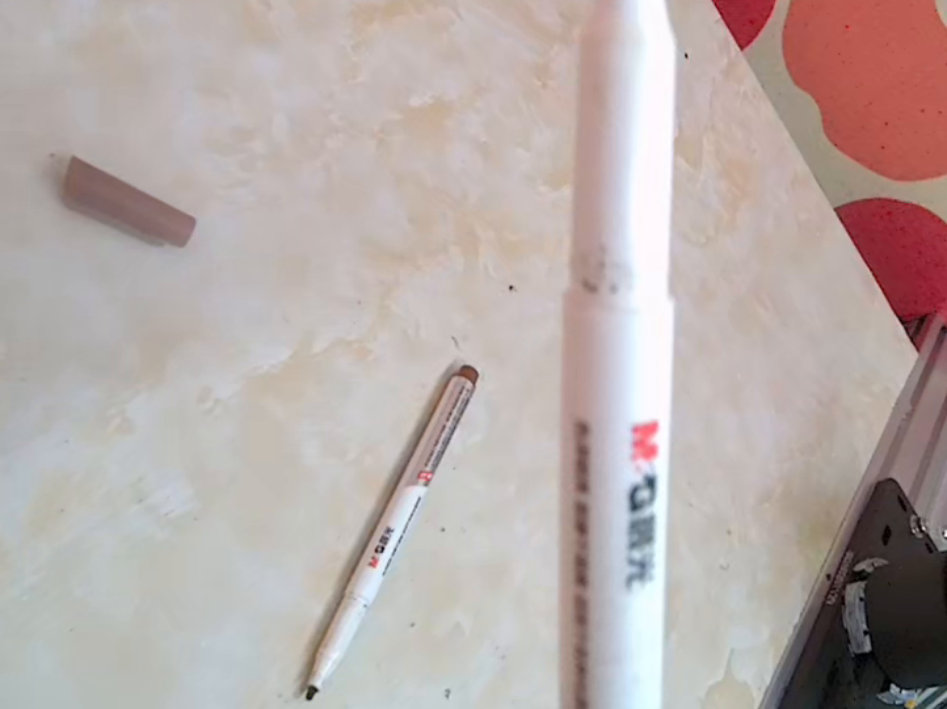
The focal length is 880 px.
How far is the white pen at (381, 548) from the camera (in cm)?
31.5
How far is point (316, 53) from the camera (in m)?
0.386
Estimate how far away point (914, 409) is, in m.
0.657
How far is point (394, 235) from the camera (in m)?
0.379
